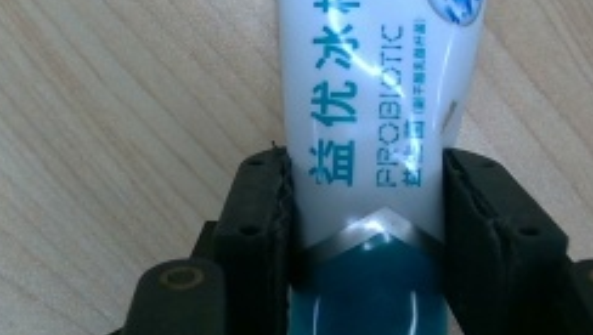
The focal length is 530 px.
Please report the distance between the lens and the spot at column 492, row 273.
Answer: 7.1 cm
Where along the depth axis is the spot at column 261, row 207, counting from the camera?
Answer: 7.4 cm
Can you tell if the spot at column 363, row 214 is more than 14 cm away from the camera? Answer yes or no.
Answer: no
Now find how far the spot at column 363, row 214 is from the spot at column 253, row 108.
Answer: 3.9 cm
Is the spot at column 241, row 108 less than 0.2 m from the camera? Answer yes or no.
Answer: yes
